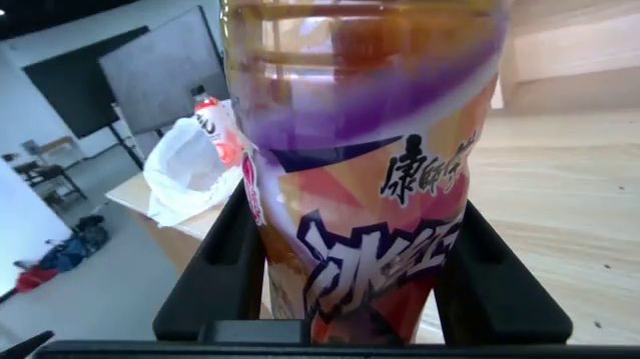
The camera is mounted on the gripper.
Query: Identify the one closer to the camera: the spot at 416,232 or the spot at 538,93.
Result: the spot at 416,232
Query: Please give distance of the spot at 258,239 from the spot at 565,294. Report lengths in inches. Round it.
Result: 11 in
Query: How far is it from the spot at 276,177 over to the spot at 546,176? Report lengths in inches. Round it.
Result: 15 in
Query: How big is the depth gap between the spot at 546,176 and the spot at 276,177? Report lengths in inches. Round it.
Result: 11 in
